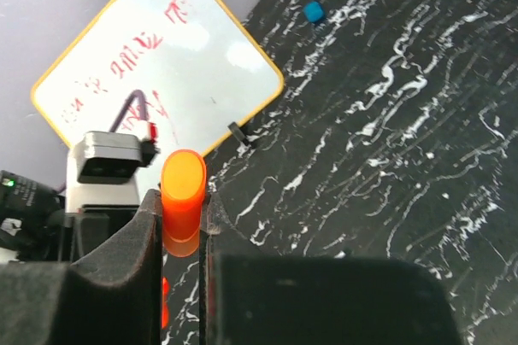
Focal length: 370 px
I'd like to know the width of the orange cap at [183, 178].
A) 2.7 cm
B) 1.4 cm
C) 4.9 cm
B) 1.4 cm
Need to know how long the orange cap at [183, 178] is before moving on.
A) 2.0 cm
B) 3.2 cm
B) 3.2 cm
